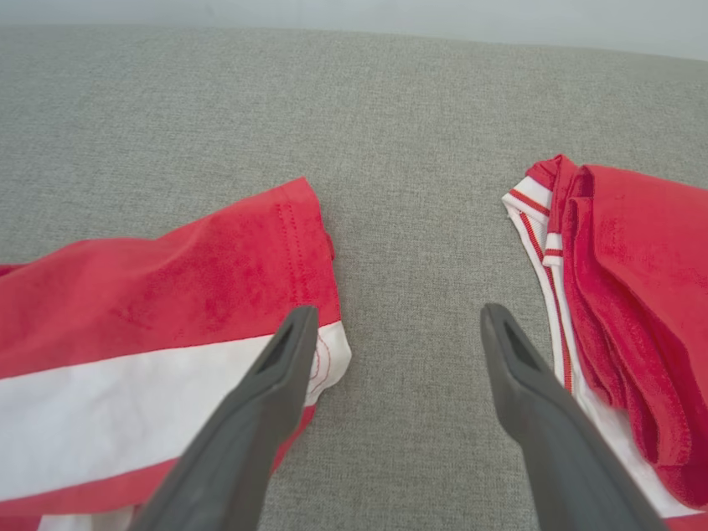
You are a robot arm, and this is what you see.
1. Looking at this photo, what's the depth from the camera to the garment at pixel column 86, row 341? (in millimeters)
Roughly 142 millimeters.
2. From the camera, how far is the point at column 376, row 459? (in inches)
The depth is 6.5 inches.
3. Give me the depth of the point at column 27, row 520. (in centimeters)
Roughly 13.3 centimeters.
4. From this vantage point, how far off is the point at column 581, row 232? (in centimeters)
It's roughly 17.4 centimeters from the lens.
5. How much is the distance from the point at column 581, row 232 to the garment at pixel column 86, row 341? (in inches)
Looks like 7.7 inches.
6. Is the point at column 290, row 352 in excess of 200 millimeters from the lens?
Nope.
